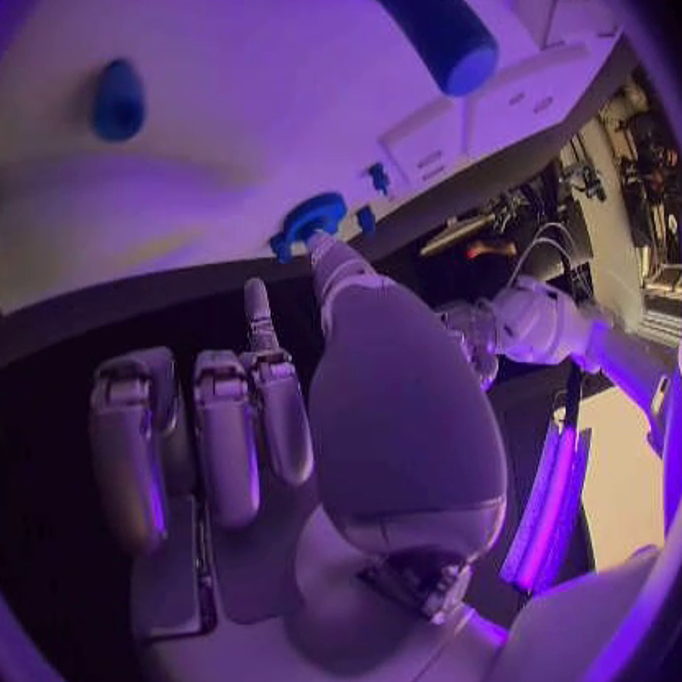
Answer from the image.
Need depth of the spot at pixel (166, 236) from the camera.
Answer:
About 10.6 centimeters.
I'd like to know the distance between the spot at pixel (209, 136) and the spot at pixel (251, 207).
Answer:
About 7.4 centimeters, straight-line.
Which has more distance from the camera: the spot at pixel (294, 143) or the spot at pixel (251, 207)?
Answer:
Probably the spot at pixel (251, 207).
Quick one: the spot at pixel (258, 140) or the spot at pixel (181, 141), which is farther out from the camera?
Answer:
The spot at pixel (258, 140) is further away.
